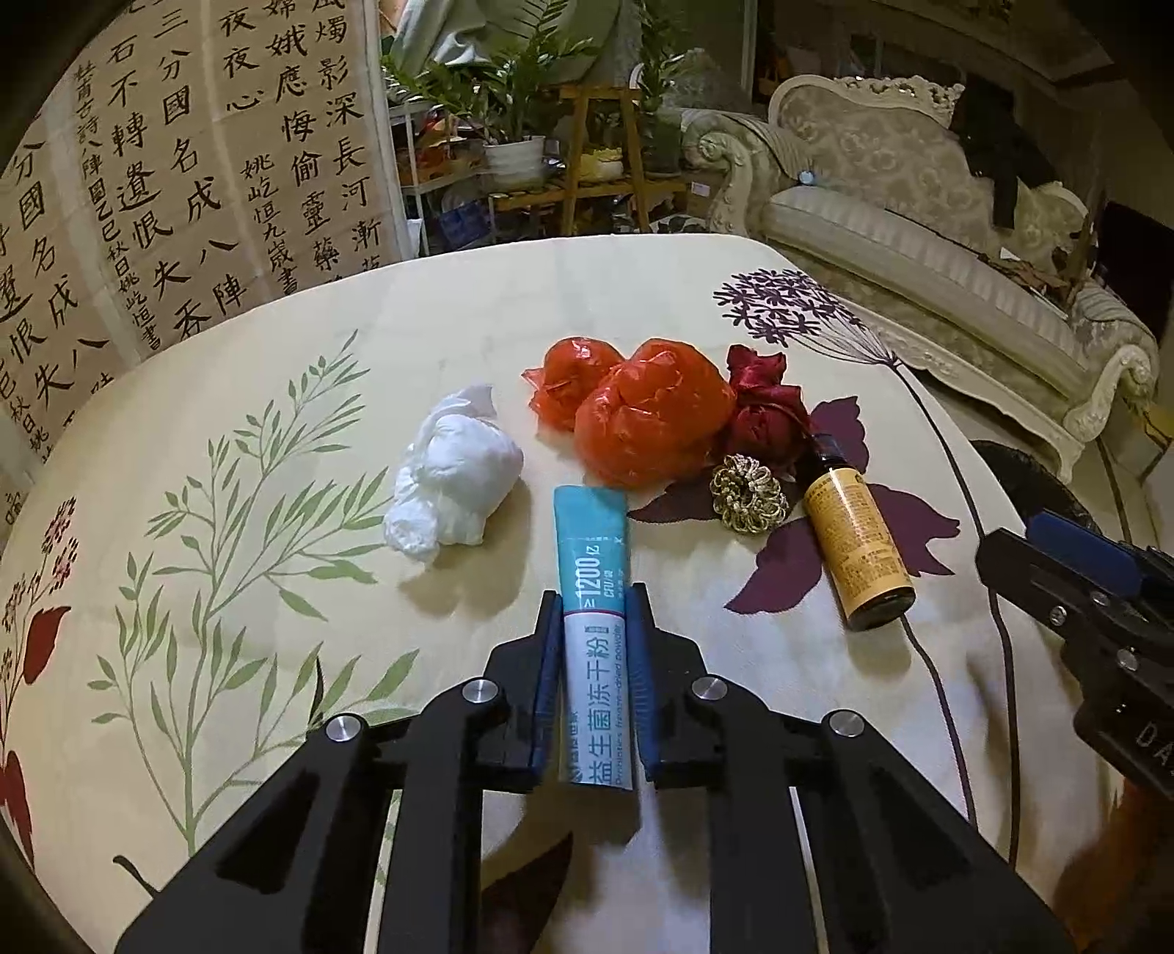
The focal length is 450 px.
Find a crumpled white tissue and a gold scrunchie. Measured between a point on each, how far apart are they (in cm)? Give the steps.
Crumpled white tissue: at (456, 478), depth ≈ 12.7 cm
Gold scrunchie: at (749, 492), depth ≈ 14.1 cm
Gap across the image ≈ 9.1 cm
Depth gap = 14.1 − 12.7 = 1.4 cm
Distance = √(gap across the image² + depth gap²) = √(9.1² + 1.4²) = 9.2 cm
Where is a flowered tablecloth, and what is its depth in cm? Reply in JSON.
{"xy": [257, 624], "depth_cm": 12.3}
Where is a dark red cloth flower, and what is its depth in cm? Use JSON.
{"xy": [764, 401], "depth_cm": 15.1}
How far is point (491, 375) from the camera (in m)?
0.21
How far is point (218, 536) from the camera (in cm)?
14.6
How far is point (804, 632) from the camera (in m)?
0.12
